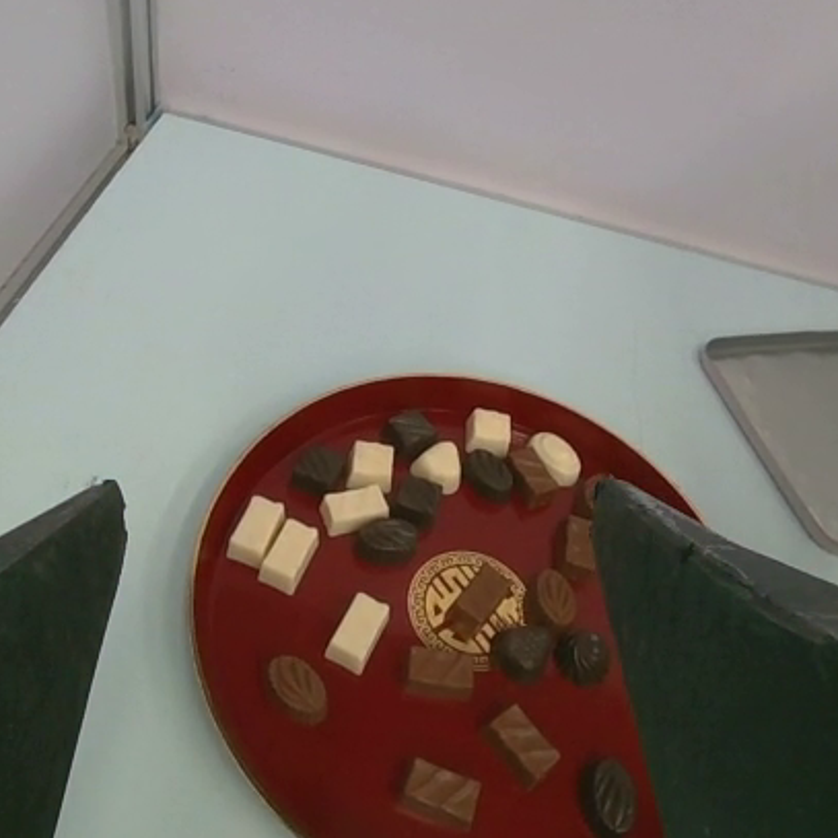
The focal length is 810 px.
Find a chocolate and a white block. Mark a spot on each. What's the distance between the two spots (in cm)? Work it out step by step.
Chocolate: at (526, 750), depth: about 37.9 cm
White block: at (351, 647), depth: about 39.9 cm
Gap in the image plane: about 9.4 cm
Depth gap = 39.9 - 37.9 = 2.0 cm
Distance = sqrt(gap in the image plane^2 + depth gap^2) = sqrt(9.4^2 + 2.0^2) = 9.6 cm
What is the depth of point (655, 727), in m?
0.119
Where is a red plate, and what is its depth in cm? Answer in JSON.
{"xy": [332, 777], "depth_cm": 37.3}
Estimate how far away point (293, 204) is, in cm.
65.2
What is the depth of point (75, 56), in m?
0.617
